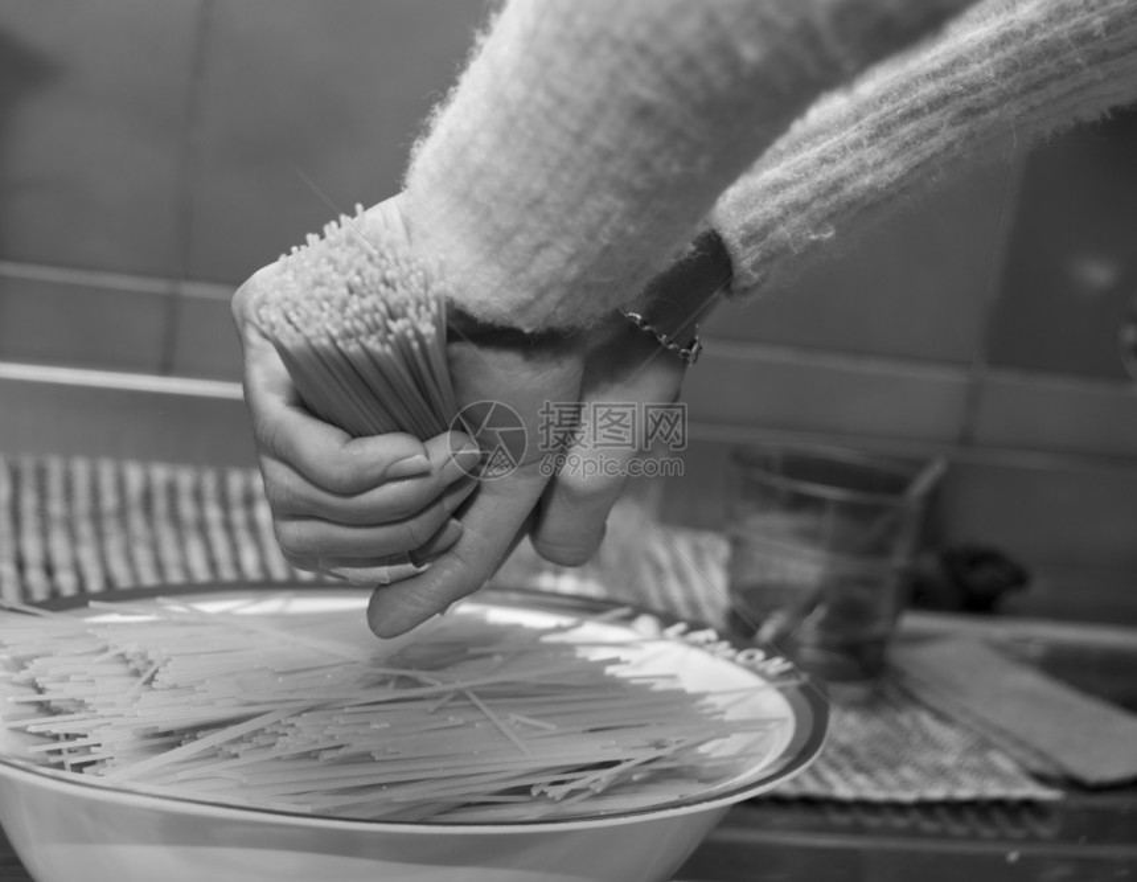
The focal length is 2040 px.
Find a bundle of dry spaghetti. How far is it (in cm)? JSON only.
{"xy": [362, 329], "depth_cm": 57.5}
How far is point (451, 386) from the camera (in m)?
0.60
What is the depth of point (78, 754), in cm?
61.3
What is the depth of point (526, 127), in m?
0.56
